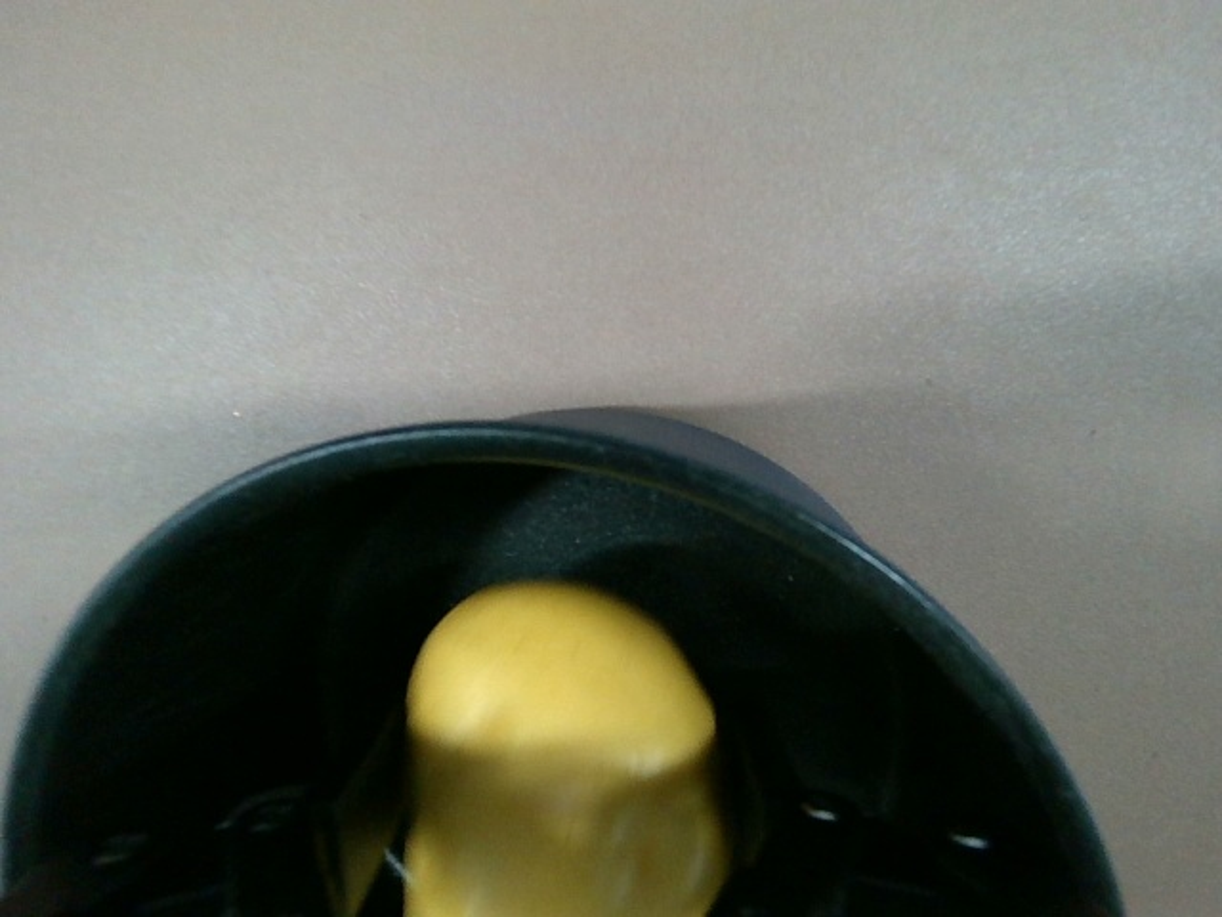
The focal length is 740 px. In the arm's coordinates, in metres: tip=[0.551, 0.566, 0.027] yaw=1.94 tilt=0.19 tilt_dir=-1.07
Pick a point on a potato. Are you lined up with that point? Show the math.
Potato: at (560, 755)
Spot straight below the gripper: (566, 730)
Error right in the picture: about 0.008 m
Error up in the picture: about 0.016 m (measured in the arm's xy plane; from this camera angle, the point appears below the landing spot)
Picture right, in the arm's axes = (cos(yaw), sin(yaw)) = (cos(1.94), sin(1.94)) = (-0.361, 0.933)
Picture up, in the arm's axes = (-sin(yaw), cos(yaw)) = (-0.933, -0.361)
Move = error right * picture right + error up * picture up = 0.008 * (-0.361, 0.933) + 0.016 * (-0.933, -0.361) = (-0.018, 0.002) m
Target = tip + move = (0.551, 0.566) + (-0.018, 0.002) = (0.533, 0.568) m
Distance to move = sqrt((-0.018)^2 + 0.002^2) = 0.018 m
Lined up (within 0.02 m)? 0.018 < 0.02, so yes
